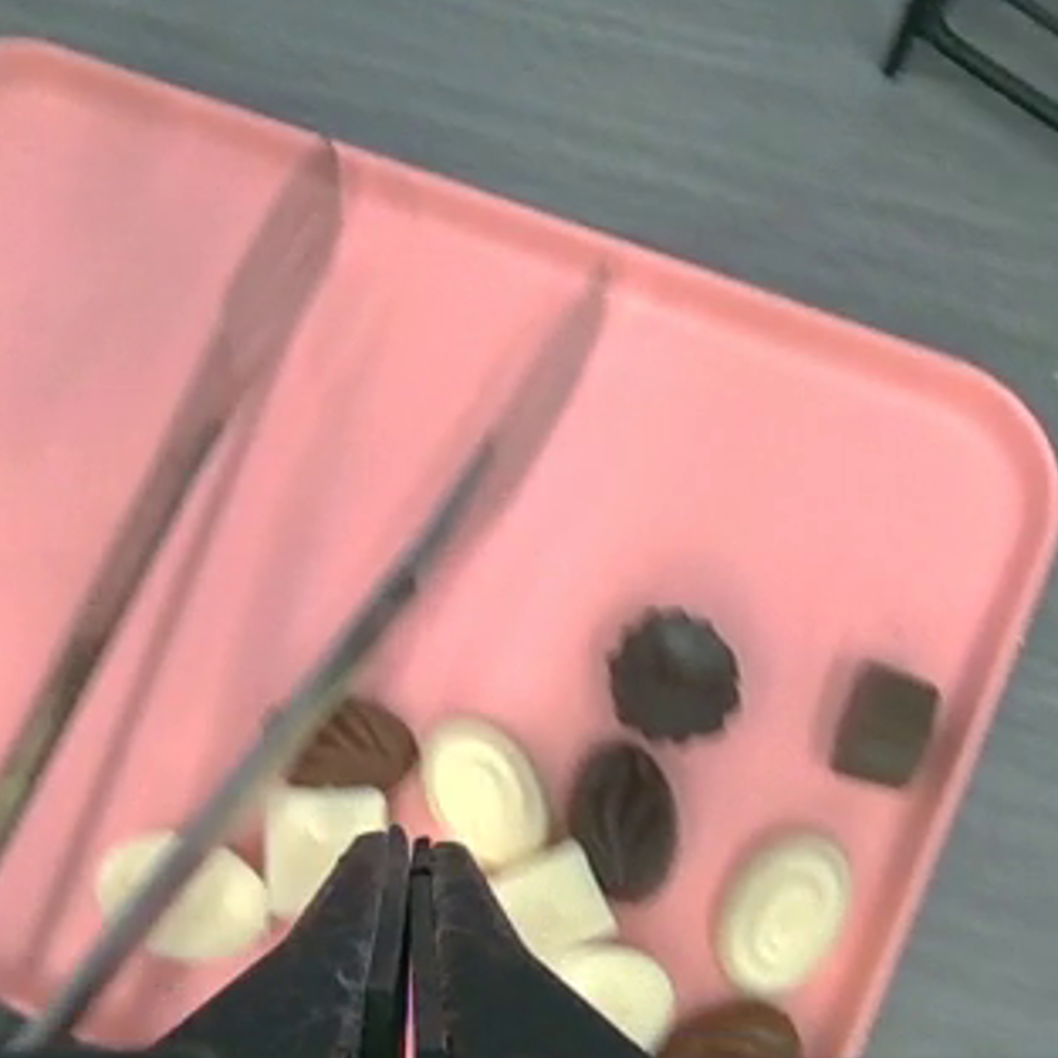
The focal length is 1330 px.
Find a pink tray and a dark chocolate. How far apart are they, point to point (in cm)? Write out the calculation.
Pink tray: at (768, 468), depth ≈ 31.1 cm
Dark chocolate: at (623, 816), depth ≈ 28.9 cm
Gap in the image plane ≈ 8.8 cm
Depth gap = 31.1 − 28.9 = 2.2 cm
Straight-line distance = √(gap in the image plane² + depth gap²) = √(8.8² + 2.2²) = 9.1 cm
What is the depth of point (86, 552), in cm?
32.6
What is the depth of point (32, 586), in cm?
32.6
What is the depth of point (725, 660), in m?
0.29
